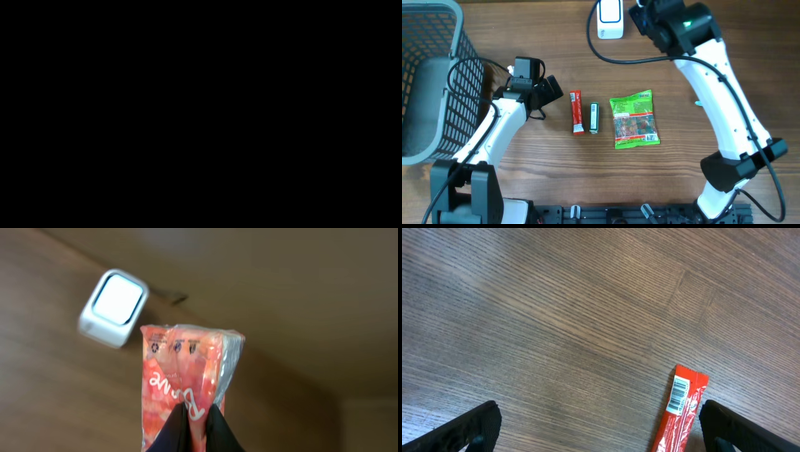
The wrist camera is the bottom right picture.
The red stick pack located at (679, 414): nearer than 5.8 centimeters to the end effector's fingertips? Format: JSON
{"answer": false}
